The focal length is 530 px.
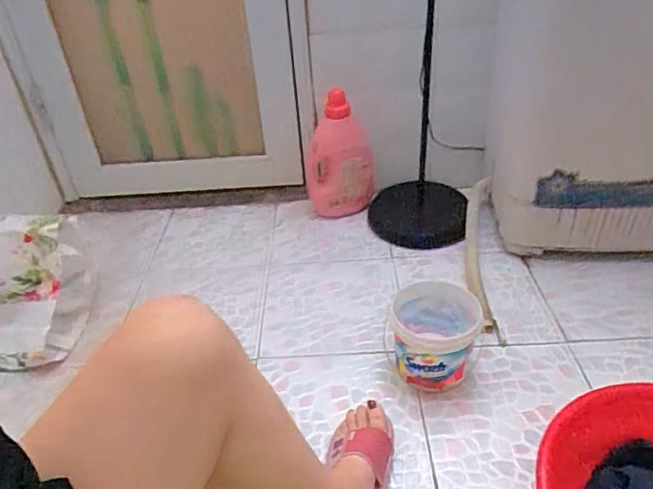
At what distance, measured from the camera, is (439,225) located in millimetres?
1280

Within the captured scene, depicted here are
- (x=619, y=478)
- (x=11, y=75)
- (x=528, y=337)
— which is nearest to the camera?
(x=619, y=478)

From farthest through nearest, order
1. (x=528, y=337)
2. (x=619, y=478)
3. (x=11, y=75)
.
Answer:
(x=11, y=75) → (x=528, y=337) → (x=619, y=478)

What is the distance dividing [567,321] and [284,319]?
0.560m

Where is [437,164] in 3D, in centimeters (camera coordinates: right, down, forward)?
(28.5, -20.6, 136.2)

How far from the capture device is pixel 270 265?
1.200m

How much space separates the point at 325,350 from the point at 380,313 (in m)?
0.144

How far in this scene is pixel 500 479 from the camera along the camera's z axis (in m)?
0.783

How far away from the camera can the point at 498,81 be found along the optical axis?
4.010 ft

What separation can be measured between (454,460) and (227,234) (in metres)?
0.735

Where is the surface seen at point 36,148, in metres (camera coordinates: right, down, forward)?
(-0.683, -0.226, 1.252)

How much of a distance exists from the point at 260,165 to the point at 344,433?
0.720 metres

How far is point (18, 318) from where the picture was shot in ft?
3.176

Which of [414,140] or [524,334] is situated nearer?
[524,334]

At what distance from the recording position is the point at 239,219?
1320mm

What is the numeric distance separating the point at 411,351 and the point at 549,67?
0.670 metres

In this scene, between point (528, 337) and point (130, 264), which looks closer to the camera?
point (528, 337)

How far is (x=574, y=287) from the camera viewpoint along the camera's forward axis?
1107 millimetres

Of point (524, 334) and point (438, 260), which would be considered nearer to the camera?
point (524, 334)

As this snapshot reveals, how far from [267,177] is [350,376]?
1.914 ft

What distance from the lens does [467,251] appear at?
3.959ft

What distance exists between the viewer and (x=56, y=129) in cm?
122.4

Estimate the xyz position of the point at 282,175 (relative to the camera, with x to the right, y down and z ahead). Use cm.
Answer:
(-11.0, -17.1, 131.4)
